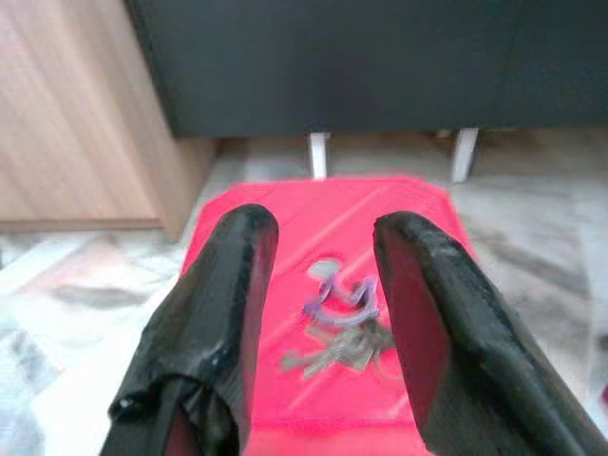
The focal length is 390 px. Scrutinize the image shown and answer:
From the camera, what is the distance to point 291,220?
1.267 feet

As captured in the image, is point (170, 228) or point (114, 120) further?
point (170, 228)

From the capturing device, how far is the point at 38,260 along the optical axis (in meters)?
1.022

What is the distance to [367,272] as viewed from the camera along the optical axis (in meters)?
0.328

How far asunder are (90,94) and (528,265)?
1.013 meters

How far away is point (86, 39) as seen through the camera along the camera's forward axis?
2.260ft

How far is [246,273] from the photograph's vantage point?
6.8 cm

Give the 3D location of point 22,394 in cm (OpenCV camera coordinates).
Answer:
(-55.1, 33.5, 76.0)

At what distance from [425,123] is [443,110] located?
0.162 feet

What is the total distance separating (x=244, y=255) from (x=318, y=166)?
1.079m

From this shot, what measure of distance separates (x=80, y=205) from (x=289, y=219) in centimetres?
79.1

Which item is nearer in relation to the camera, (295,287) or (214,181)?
(295,287)

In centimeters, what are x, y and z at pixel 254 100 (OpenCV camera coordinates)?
(-11.0, -29.8, 90.7)

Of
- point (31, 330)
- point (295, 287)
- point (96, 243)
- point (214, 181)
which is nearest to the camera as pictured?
point (295, 287)

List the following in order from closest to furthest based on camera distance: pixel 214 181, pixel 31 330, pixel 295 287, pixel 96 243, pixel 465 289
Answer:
pixel 465 289
pixel 295 287
pixel 31 330
pixel 96 243
pixel 214 181

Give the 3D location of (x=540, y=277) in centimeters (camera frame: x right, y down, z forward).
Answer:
(54.2, 11.7, 85.5)

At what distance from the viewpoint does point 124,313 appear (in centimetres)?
87.4

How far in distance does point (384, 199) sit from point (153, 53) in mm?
711

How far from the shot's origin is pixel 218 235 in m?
0.077

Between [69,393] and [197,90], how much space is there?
698mm

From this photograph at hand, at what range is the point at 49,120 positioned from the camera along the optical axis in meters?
0.798

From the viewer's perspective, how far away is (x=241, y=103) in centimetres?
91.4

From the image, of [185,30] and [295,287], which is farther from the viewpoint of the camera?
[185,30]
